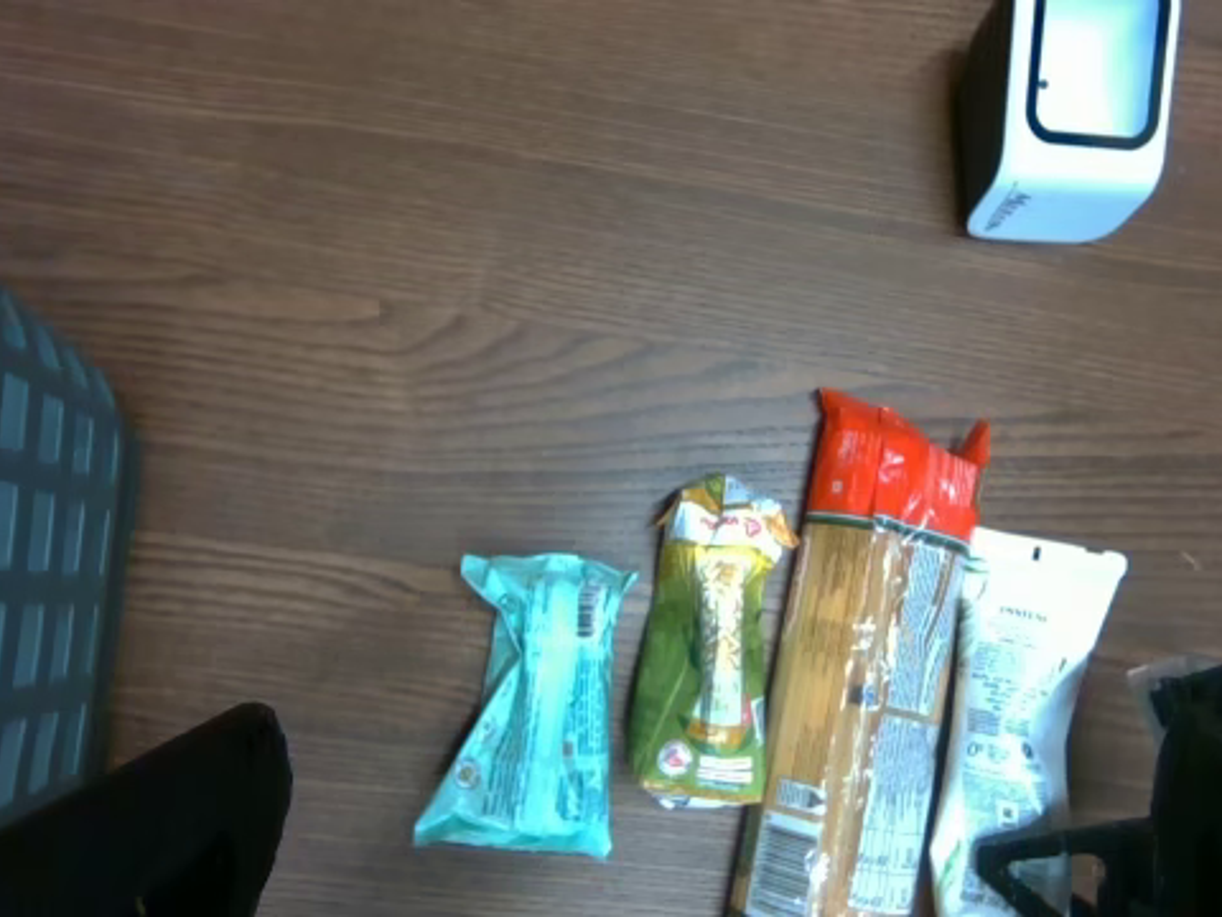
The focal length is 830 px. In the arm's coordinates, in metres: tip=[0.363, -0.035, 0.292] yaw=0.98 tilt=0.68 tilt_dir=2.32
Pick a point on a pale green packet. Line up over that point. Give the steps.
Pale green packet: pixel (520, 798)
Where the gripper would land: (588, 665)
Offset right in the picture ≈ -0.026 m
Offset up in the picture ≈ -0.055 m
Picture right, in the arm's axes = (cos(yaw), sin(yaw)) = (cos(0.98), sin(0.98)) = (0.557, 0.830)
Picture up, in the arm's axes = (-sin(yaw), cos(yaw)) = (-0.830, 0.557)
Move = offset right * picture right + offset up * picture up = -0.026 * (0.557, 0.830) + (-0.055) * (-0.830, 0.557) = (0.031, -0.052) m
Goal = tip + move = (0.363, -0.035) + (0.031, -0.052) = (0.394, -0.087) m
Length of the move = sqrt(0.031^2 + (-0.052)^2) = 0.061 m
Lined up before the move (within 0.02 m)? 0.061 >= 0.02, so no
